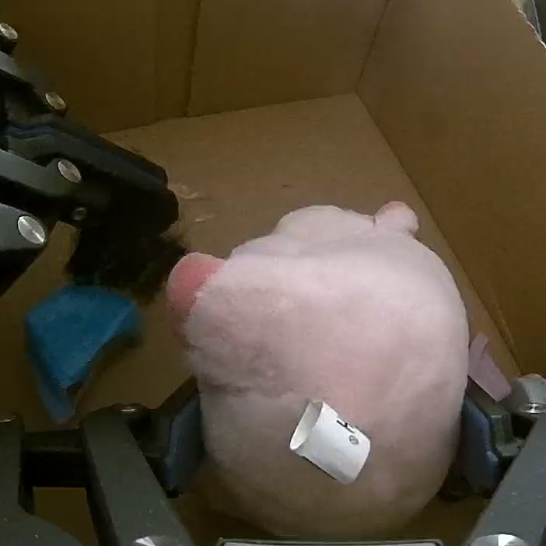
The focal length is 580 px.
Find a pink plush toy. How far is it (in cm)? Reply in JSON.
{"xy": [337, 310], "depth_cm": 10.5}
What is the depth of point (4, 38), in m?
0.140
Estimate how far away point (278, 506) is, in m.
0.105
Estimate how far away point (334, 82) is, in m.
0.302
